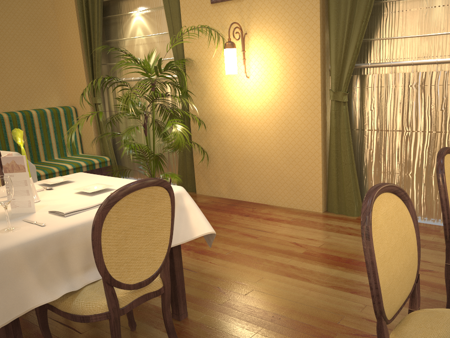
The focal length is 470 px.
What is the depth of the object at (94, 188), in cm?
255.6
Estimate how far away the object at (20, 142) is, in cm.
240.4
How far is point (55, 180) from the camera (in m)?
2.803
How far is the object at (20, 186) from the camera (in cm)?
220.8
